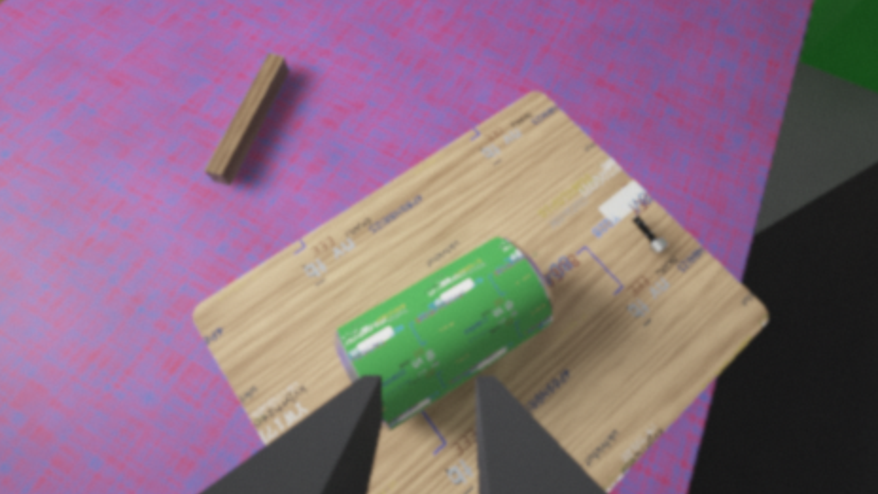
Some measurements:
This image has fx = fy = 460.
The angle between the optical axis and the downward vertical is 21 degrees.
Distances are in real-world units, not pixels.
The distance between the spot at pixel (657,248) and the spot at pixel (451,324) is 0.18 meters.
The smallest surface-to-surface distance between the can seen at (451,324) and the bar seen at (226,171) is 0.15 meters.
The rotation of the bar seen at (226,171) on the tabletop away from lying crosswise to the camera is 76 degrees.
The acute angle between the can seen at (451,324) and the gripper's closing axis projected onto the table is 33 degrees.
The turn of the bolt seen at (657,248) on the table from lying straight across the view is 59 degrees.
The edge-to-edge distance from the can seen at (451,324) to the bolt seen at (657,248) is 0.10 meters.
